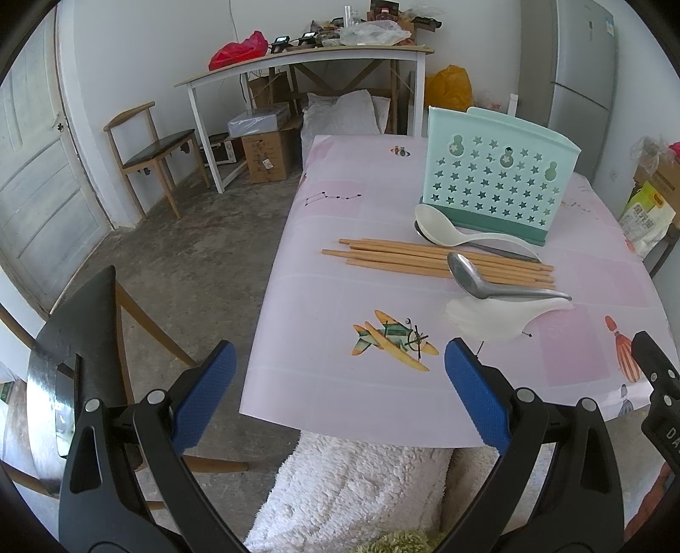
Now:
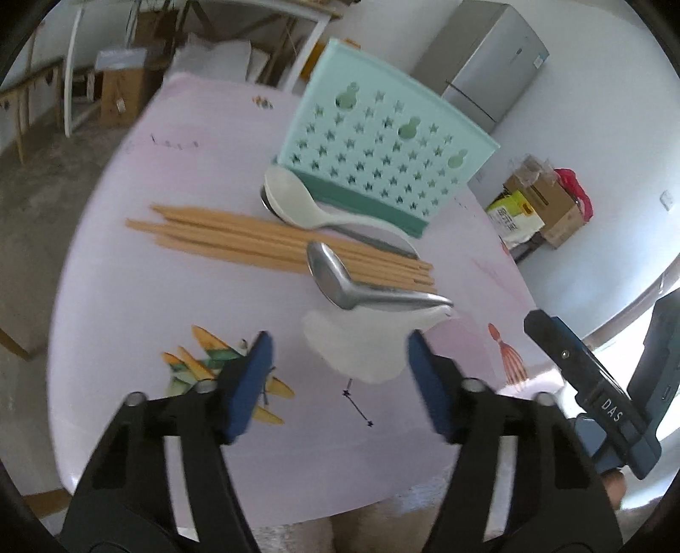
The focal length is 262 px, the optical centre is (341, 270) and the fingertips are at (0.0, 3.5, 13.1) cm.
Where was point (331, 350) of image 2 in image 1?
[467, 325]
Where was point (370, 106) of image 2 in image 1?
[474, 149]
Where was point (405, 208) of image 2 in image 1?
[524, 222]
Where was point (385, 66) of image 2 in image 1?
[474, 116]
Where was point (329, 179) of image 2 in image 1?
[462, 208]
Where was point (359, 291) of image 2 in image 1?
[489, 288]
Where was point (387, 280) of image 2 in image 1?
[512, 280]
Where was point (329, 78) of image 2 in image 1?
[439, 136]
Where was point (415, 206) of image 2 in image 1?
[532, 219]
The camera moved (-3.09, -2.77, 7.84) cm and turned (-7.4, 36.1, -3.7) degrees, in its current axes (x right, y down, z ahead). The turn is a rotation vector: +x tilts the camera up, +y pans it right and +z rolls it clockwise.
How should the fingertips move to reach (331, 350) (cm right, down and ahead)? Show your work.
In image 1: (467, 325)
Lens distortion: too large to triangulate
Depth by eye ≈ 16.1 cm
Right of the camera ≈ -0.6 cm
Down from the camera ≈ 5.1 cm
From the fingertips = (right, down, depth) - fingertips = (-0.6, 5.1, 16.1) - (0.0, 3.5, 13.1) = (-0.6, 1.6, 3.0) cm
Between the fingers? no
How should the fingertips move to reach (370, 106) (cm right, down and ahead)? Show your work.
In image 1: (474, 149)
Lens distortion: too large to triangulate
Depth by eye ≈ 17.9 cm
Right of the camera ≈ 2.3 cm
Down from the camera ≈ -13.1 cm
From the fingertips = (right, down, depth) - fingertips = (2.3, -13.1, 17.9) - (0.0, 3.5, 13.1) = (2.3, -16.6, 4.8) cm
Between the fingers? no
